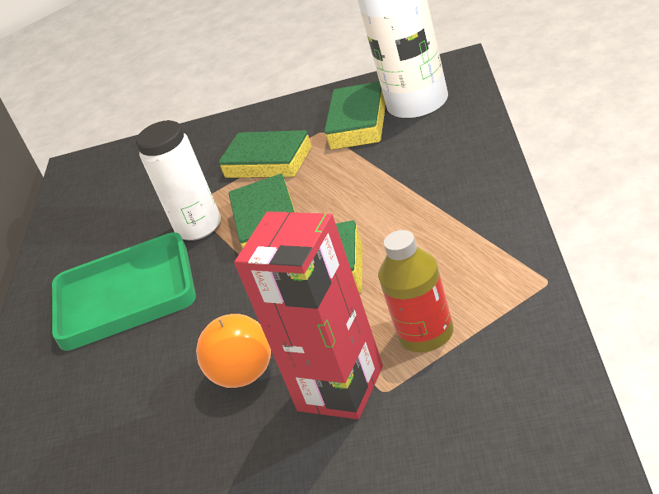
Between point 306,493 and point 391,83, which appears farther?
point 391,83

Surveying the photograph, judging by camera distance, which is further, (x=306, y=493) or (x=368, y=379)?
(x=368, y=379)

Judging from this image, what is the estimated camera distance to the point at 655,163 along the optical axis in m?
2.151

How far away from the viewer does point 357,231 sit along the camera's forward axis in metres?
1.168

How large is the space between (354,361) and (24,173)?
0.787m

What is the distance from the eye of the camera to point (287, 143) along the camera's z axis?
53.56 inches

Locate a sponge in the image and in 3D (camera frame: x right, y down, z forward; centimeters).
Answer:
(265,154), at (-8.6, -12.5, 135.4)

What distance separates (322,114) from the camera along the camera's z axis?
4.773ft

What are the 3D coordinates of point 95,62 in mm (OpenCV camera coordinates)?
(-776, -614, 3345)

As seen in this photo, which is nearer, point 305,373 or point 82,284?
point 305,373

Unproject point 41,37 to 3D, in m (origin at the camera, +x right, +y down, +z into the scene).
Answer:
(-1.042, -0.759, 3.644)

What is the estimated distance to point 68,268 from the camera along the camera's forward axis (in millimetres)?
1320

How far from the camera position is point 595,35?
2622mm

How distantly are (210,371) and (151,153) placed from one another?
314mm

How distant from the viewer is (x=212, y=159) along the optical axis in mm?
1439

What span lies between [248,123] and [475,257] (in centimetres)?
50.4

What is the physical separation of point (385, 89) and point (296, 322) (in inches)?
21.77

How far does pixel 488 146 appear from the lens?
4.204ft
